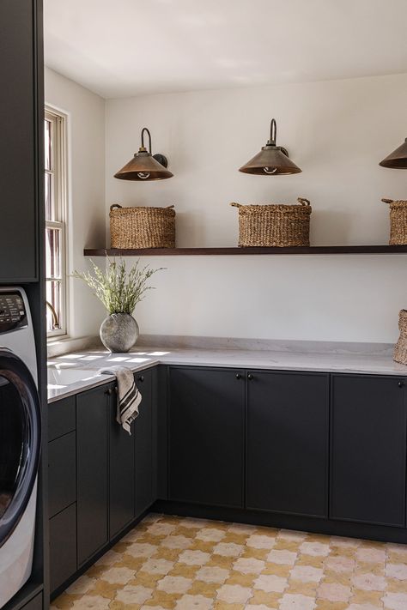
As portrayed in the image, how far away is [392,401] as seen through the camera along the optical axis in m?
3.31

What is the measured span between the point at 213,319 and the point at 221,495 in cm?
116

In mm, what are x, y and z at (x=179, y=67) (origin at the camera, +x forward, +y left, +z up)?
(3688, 135, 1363)

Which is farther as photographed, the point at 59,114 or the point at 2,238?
the point at 59,114

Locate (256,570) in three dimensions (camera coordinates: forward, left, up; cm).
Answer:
(302, -25, -125)

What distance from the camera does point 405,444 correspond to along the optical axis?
3301mm

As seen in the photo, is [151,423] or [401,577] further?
[151,423]

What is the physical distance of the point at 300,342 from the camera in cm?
403

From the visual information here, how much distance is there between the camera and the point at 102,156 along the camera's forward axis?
4.35 m

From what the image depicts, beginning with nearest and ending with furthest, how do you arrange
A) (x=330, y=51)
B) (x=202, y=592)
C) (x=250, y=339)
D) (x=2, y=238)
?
(x=2, y=238) < (x=202, y=592) < (x=330, y=51) < (x=250, y=339)

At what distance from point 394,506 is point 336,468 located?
1.14ft

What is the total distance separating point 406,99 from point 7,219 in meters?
2.71

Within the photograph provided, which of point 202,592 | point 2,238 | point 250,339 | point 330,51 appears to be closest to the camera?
point 2,238

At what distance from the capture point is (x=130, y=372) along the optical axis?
127 inches

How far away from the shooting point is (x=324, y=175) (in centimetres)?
398

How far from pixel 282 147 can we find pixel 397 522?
2275mm

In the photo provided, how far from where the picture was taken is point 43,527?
2303 millimetres

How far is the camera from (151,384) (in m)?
3.58

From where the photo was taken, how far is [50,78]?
12.2ft

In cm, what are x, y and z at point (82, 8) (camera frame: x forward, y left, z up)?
(286, 54, 132)

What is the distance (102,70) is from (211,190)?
1.00 metres

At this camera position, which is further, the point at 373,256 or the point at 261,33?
the point at 373,256

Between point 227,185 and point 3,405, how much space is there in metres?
2.47
